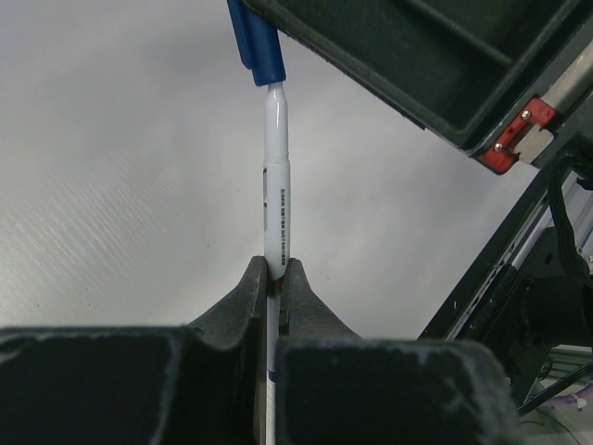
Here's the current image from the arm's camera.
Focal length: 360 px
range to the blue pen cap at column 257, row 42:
11.4cm.
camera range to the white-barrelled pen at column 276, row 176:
12.5cm.
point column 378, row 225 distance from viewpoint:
32.1cm.
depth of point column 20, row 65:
24.1cm.
